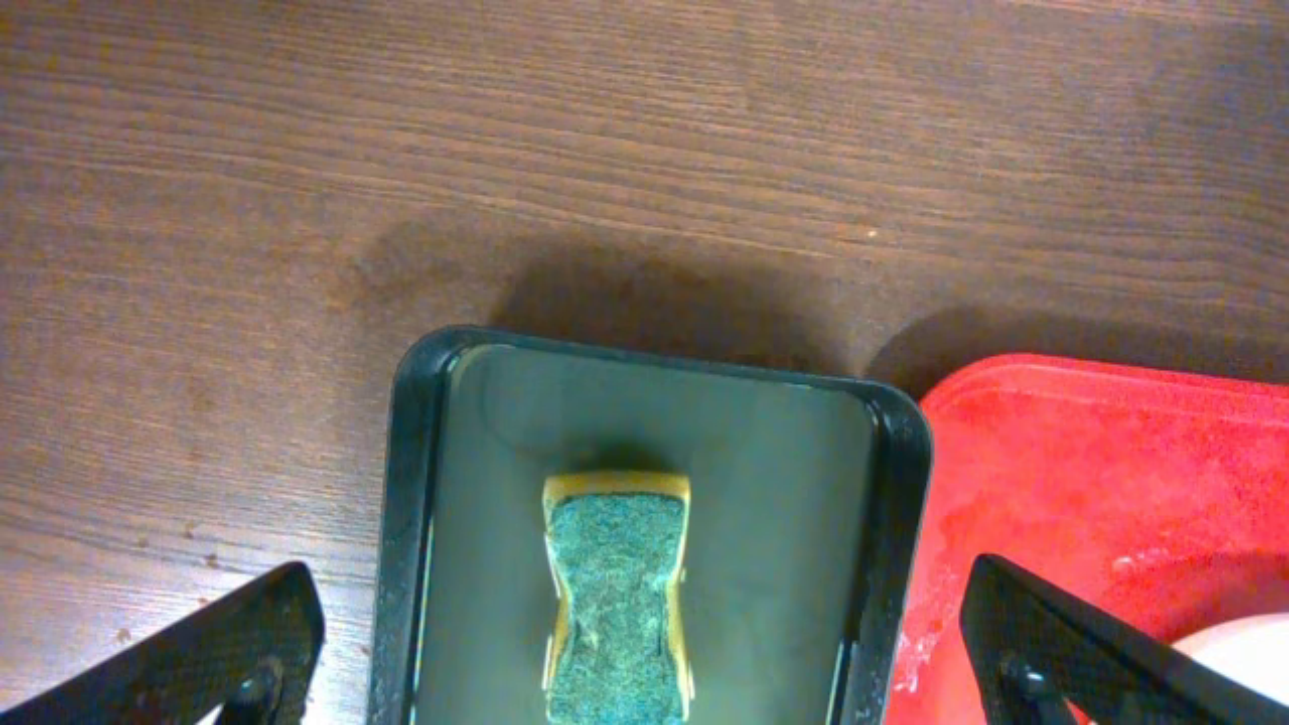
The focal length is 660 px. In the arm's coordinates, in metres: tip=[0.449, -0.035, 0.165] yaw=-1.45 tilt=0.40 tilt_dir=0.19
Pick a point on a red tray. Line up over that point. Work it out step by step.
Red tray: pixel (1112, 476)
Going straight down, the gripper lands at: (657, 425)
Error right in the image: about 0.186 m
Error up in the image: about -0.019 m
Image right, in the arm's axes = (cos(yaw), sin(yaw)) = (cos(-1.45), sin(-1.45)) = (0.121, -0.993)
Image up, in the arm's axes = (-sin(yaw), cos(yaw)) = (0.993, 0.121)
Move = error right * image right + error up * image up = 0.186 * (0.121, -0.993) + (-0.019) * (0.993, 0.121) = (0.004, -0.187) m
Target = tip + move = (0.449, -0.035) + (0.004, -0.187) = (0.453, -0.222) m
Distance to move = sqrt(0.004^2 + (-0.187)^2) = 0.187 m
Lined up to begin with (within 0.02 m)? 0.187 >= 0.02, so no
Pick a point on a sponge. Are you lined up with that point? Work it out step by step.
Sponge: pixel (615, 681)
Going straight down, the gripper lands at: (657, 425)
Error right in the image: about -0.014 m
Error up in the image: about -0.094 m
Image right, in the arm's axes = (cos(yaw), sin(yaw)) = (cos(-1.45), sin(-1.45)) = (0.121, -0.993)
Image up, in the arm's axes = (-sin(yaw), cos(yaw)) = (0.993, 0.121)
Move = error right * image right + error up * image up = -0.014 * (0.121, -0.993) + (-0.094) * (0.993, 0.121) = (-0.095, 0.003) m
Target = tip + move = (0.449, -0.035) + (-0.095, 0.003) = (0.354, -0.032) m
Distance to move = sqrt((-0.095)^2 + 0.003^2) = 0.095 m
Lined up (within 0.02 m)? 0.095 >= 0.02, so no
